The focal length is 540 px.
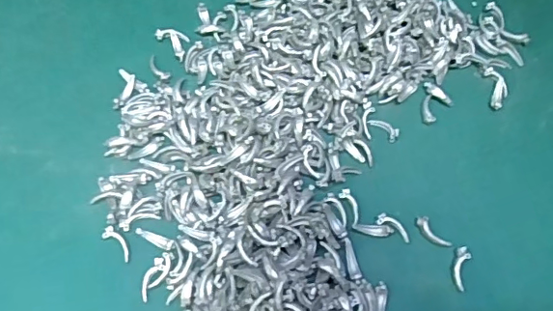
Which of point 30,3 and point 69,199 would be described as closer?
point 69,199

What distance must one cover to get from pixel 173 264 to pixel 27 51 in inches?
6.35

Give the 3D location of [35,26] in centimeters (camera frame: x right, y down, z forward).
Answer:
(-14.8, -7.9, 33.2)

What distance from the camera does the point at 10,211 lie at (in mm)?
283

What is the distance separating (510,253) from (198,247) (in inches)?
6.43

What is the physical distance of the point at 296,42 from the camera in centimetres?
32.1

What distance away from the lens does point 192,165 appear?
291 mm

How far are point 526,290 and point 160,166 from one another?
0.202 meters

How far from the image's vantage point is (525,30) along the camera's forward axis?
0.343 meters

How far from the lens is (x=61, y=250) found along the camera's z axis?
0.907ft

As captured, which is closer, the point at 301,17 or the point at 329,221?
the point at 329,221

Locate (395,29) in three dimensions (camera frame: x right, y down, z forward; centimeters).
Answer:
(7.2, -7.6, 32.6)

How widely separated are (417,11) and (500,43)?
55mm

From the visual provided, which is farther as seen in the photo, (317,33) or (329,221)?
(317,33)

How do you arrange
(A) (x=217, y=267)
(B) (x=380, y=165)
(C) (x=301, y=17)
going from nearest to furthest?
1. (A) (x=217, y=267)
2. (B) (x=380, y=165)
3. (C) (x=301, y=17)

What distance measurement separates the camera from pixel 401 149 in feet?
1.001

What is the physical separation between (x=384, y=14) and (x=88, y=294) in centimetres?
23.1

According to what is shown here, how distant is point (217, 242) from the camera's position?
0.884 feet

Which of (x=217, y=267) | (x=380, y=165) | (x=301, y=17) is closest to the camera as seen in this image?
(x=217, y=267)

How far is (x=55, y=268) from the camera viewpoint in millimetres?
272

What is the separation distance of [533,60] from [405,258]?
0.154 m

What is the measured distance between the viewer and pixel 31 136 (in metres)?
0.303

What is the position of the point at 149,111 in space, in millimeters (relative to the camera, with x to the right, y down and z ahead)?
(-72, -25, 304)
